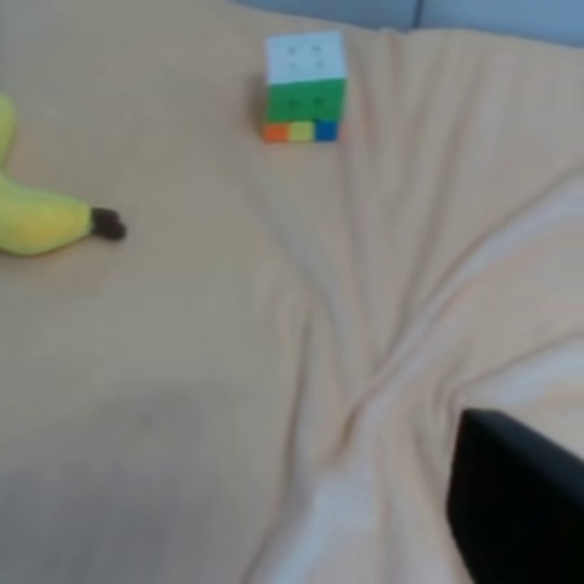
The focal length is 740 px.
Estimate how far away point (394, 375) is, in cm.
42.9
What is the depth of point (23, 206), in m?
0.492
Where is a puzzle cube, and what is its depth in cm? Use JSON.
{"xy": [307, 63], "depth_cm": 52.8}
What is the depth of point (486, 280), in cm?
46.3
